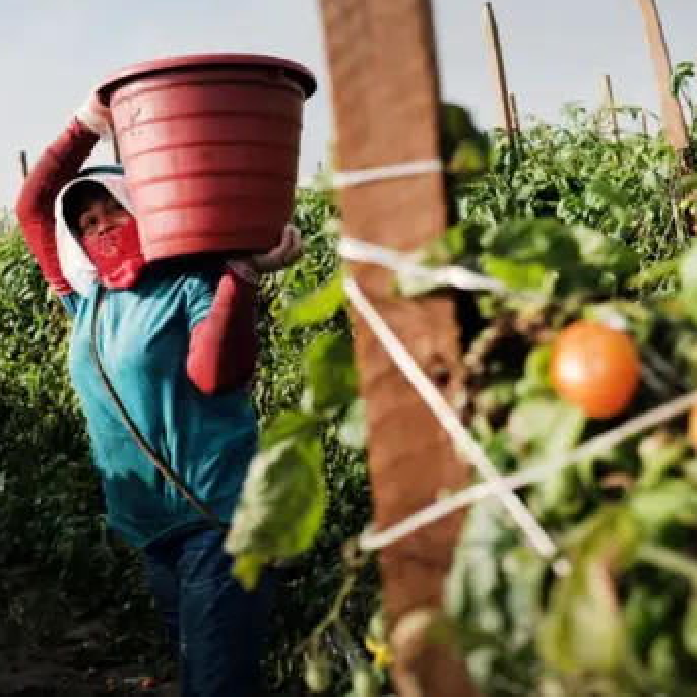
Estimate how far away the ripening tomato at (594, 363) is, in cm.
66.4
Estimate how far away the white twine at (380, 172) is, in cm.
80.0
